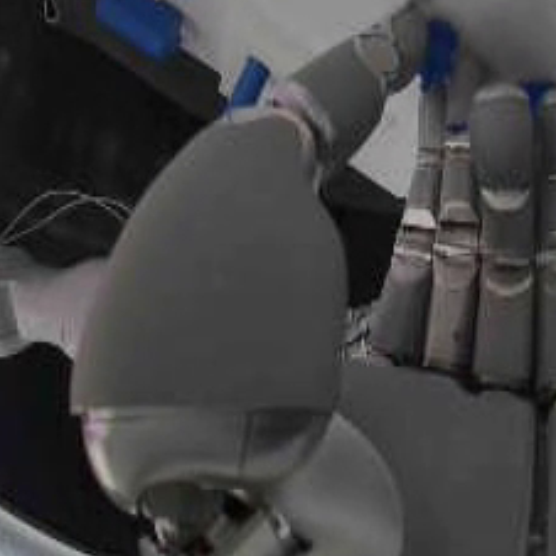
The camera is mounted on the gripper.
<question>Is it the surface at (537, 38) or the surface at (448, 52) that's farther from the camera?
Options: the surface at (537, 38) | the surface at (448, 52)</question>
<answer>the surface at (448, 52)</answer>
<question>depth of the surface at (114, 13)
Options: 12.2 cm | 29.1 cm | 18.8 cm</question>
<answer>18.8 cm</answer>
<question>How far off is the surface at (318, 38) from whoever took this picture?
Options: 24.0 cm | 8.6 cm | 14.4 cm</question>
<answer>14.4 cm</answer>
